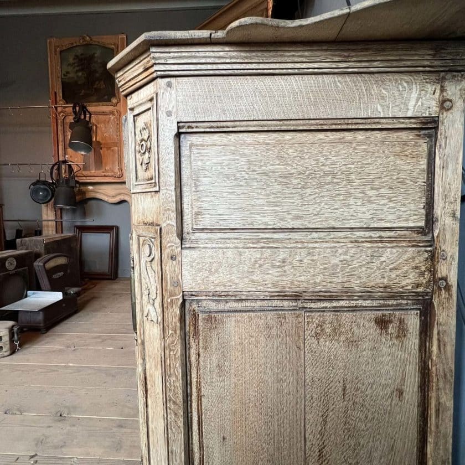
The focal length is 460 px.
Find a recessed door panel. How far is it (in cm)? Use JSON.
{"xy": [304, 180], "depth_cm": 95.2}
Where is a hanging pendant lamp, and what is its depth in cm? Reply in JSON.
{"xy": [81, 129], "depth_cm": 270.5}
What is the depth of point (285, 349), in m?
0.973
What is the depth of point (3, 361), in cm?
180.7
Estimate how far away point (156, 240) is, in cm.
97.2
